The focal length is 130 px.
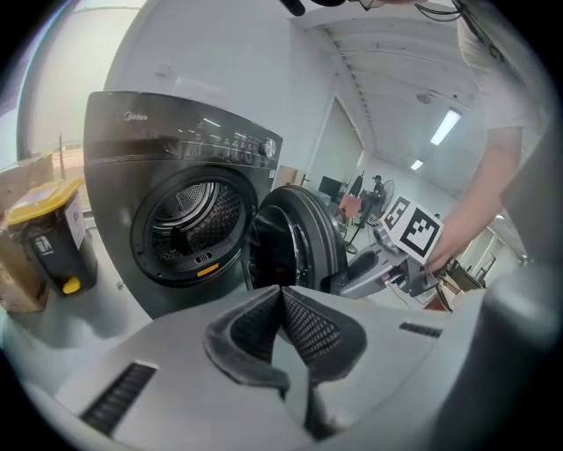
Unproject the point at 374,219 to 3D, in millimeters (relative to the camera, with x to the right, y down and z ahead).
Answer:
(3929, -106, 4947)

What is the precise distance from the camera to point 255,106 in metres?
1.006

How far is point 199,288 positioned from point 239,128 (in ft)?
2.067

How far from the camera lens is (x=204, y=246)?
57.0 cm

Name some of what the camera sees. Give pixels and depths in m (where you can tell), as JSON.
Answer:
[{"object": "yellow-lidded container", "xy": [49, 238]}, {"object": "dark grey washing machine", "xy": [176, 167], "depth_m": 0.249}]

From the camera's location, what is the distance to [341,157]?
3241mm

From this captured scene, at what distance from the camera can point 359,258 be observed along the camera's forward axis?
0.771 ft

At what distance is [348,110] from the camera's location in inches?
90.14

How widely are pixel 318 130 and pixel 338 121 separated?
1036 millimetres

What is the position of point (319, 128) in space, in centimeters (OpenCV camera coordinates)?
(61.4, -149.8, 181.6)

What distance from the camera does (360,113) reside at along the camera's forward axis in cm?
243.3

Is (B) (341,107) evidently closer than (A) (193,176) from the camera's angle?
No

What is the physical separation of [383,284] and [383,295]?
2.104m

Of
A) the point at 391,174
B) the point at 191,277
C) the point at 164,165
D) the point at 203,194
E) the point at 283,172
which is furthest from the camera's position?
the point at 391,174

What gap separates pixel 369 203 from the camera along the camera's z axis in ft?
7.407

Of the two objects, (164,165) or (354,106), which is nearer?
(164,165)

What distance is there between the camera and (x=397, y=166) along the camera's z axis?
4.309m

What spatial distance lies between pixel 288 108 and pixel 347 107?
2048 mm
